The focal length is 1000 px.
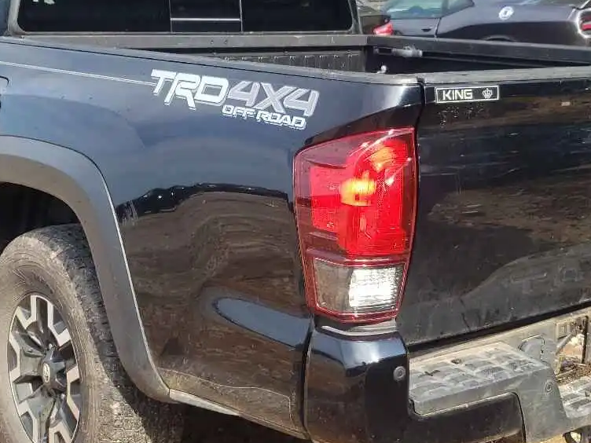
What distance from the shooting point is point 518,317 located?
2.65 meters

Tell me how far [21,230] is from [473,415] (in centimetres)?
190

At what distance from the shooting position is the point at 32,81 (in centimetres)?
316

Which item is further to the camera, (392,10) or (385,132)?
(392,10)

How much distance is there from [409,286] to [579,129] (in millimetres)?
649

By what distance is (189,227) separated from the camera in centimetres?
257

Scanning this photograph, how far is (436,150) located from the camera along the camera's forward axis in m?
2.31

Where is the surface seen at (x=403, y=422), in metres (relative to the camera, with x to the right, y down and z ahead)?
(0.25, 0.47, 2.33)

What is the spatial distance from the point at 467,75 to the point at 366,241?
488 millimetres

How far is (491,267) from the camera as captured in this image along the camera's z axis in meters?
2.52

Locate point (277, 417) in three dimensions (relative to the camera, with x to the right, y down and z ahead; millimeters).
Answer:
(-44, 481, 2463)

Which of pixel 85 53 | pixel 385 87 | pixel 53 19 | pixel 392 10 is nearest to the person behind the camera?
pixel 385 87

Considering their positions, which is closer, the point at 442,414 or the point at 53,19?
the point at 442,414

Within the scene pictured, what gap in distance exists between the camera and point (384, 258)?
228 cm

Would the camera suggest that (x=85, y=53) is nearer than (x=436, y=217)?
No

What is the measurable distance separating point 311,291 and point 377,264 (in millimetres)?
167

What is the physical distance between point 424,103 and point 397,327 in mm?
529

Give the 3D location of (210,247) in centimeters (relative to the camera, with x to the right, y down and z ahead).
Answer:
(-21, 7, 252)

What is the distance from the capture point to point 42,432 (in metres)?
3.28

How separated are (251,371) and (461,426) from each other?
529mm

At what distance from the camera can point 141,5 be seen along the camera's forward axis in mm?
3951

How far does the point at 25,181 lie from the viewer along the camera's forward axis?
3.13m

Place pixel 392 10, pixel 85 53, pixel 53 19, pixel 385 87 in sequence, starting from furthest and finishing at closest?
pixel 392 10 → pixel 53 19 → pixel 85 53 → pixel 385 87
